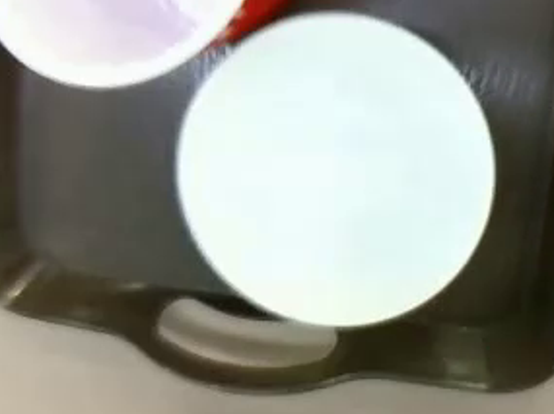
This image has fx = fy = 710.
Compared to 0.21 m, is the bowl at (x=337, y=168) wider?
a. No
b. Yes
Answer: a. No
